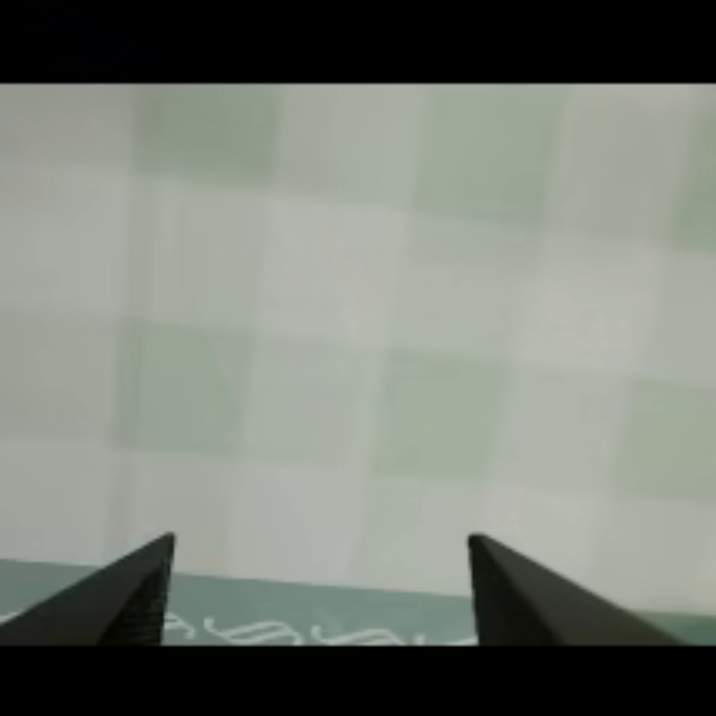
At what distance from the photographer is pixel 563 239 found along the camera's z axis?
249mm

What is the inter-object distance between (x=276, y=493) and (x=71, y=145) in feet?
0.409

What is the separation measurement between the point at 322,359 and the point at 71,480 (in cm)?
9.1

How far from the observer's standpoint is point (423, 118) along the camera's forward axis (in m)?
0.233

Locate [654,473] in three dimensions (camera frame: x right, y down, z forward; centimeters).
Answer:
(10.3, 4.0, 27.1)

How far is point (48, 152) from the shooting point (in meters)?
0.221

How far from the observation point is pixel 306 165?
232mm

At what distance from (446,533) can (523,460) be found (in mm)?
37

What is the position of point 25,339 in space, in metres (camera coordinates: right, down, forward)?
(-0.102, -0.006, 0.231)

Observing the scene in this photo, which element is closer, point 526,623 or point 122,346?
point 526,623

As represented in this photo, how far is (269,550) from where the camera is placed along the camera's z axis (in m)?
0.258

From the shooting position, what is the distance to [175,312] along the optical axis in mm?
236

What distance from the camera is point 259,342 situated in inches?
9.54

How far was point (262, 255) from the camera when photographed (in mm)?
236

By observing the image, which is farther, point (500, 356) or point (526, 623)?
point (500, 356)

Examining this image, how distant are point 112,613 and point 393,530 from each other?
13.4cm

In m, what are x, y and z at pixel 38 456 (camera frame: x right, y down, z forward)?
(-0.103, 0.032, 0.240)

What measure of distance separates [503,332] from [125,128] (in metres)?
0.132

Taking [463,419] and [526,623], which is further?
[463,419]

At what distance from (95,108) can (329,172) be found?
69mm

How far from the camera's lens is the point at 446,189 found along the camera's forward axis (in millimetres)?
239
